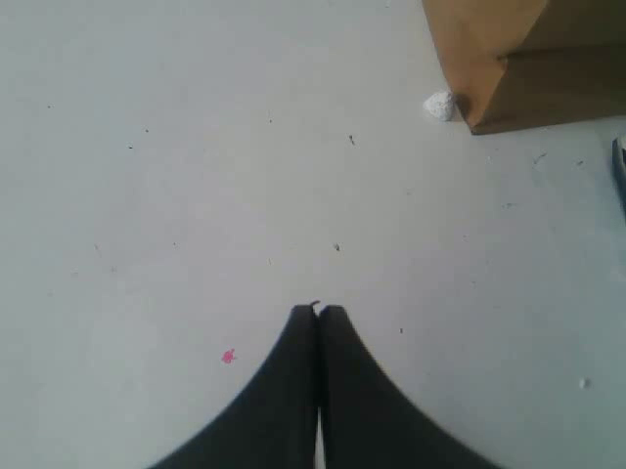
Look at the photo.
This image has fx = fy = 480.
Operator: Depth reading at point x=189, y=148?
[A] 315mm [B] 573mm
Robot: [A]
Operator: How far is point x=201, y=60 located from point x=307, y=145?
[A] 102mm [B] 26mm [C] 41mm [D] 65mm
Robot: [A]
Operator: Camera-to-point x=162, y=132 range?
[A] 319mm [B] 173mm
Robot: [A]
Operator: what is distance of point x=34, y=212 to the camera
[A] 454mm [B] 294mm
Robot: [B]
Operator: Which is farther out, point x=334, y=271 or point x=201, y=60?
[A] point x=201, y=60 [B] point x=334, y=271
Robot: [A]
Operator: How far from the camera would you say point x=307, y=145 is?
[A] 596mm [B] 170mm [C] 318mm
Robot: [C]
Operator: Camera distance of point x=240, y=220?
[A] 295mm [B] 486mm
Robot: [A]
